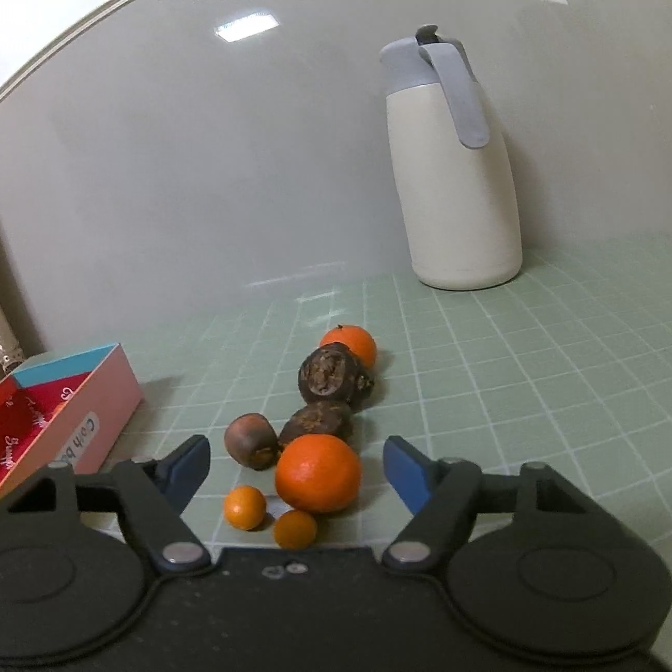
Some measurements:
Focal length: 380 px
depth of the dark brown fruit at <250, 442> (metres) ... 0.201
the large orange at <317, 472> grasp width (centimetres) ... 3.6
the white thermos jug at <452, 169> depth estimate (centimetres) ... 29.6
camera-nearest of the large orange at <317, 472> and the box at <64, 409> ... large orange
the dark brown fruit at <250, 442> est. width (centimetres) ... 2.8
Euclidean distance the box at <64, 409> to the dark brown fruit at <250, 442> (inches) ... 5.2
